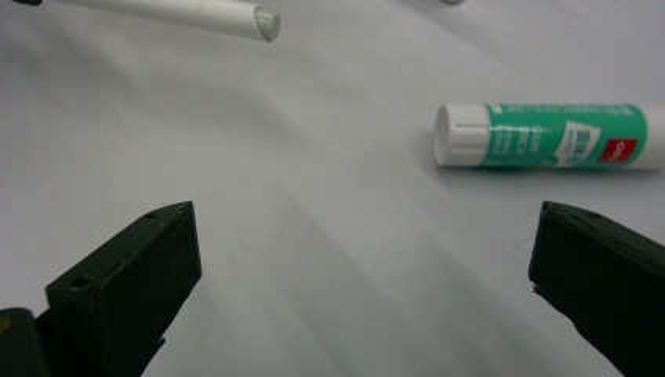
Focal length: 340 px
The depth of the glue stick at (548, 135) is 12.5 centimeters.
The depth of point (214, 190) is 14.3 centimeters.
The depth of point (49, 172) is 15.0 centimeters.
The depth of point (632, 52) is 17.5 centimeters.
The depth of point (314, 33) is 18.9 centimeters.
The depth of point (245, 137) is 15.6 centimeters.
